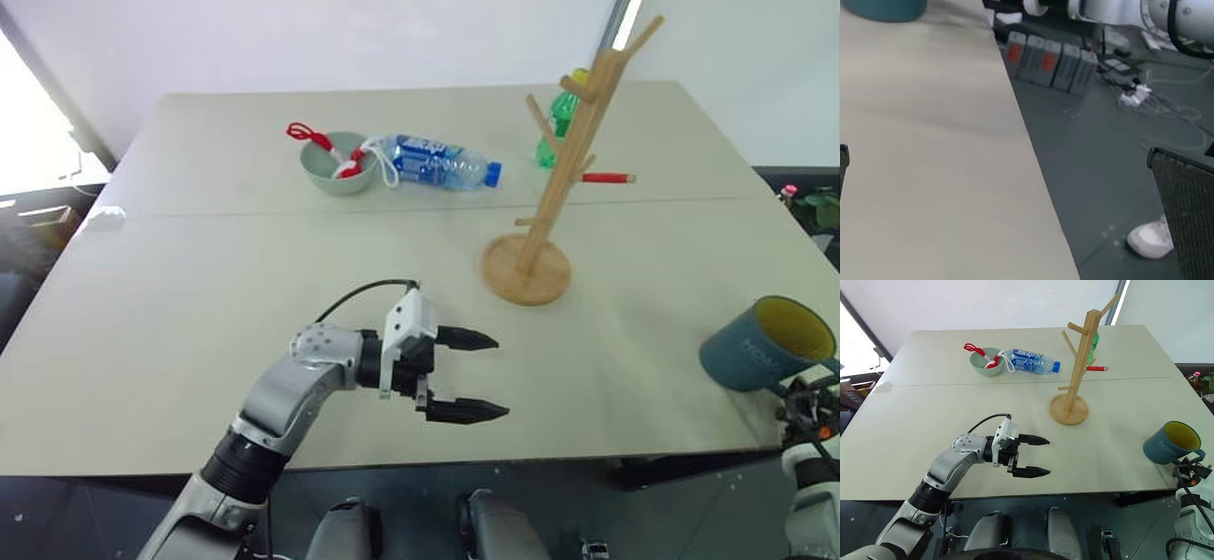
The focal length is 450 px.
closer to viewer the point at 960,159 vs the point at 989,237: the point at 989,237
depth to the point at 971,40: 15.3 inches
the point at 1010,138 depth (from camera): 11.2 inches
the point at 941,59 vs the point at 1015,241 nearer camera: the point at 1015,241
